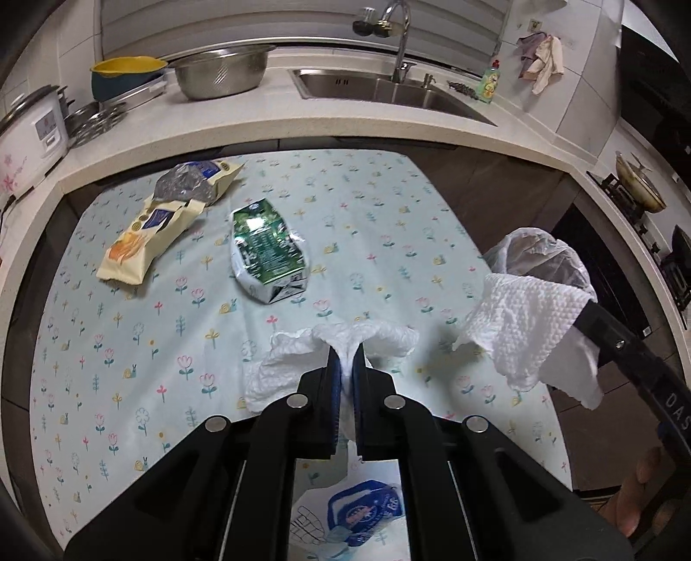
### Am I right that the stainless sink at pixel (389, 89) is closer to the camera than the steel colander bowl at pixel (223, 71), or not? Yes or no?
No.

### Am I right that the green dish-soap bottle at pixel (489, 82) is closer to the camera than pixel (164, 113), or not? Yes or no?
No.

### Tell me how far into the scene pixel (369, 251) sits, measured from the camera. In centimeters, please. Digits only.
31.8

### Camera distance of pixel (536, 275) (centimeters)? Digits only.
45.2

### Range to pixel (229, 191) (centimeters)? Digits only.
35.9

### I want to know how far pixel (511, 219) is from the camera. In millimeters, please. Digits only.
866

